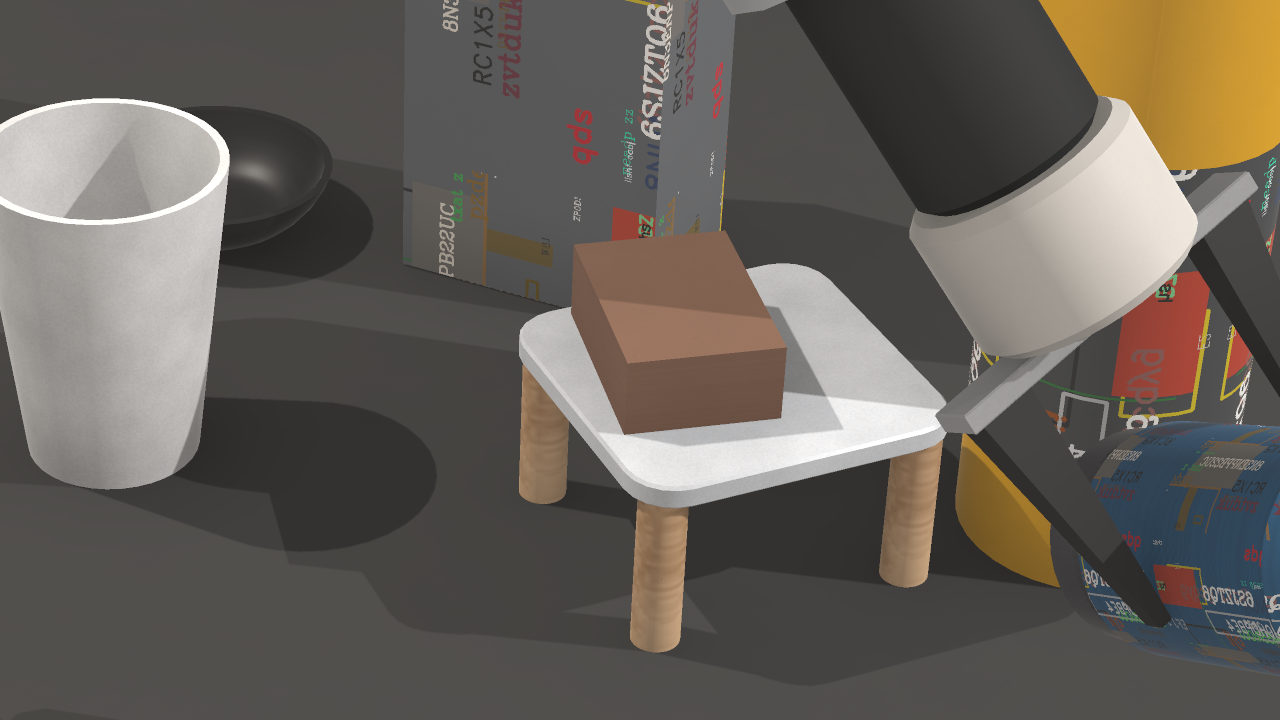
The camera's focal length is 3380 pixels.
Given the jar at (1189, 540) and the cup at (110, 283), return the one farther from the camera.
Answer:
The cup.
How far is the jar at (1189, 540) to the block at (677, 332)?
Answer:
22.6 centimetres.
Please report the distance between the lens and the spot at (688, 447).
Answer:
102.3 centimetres.
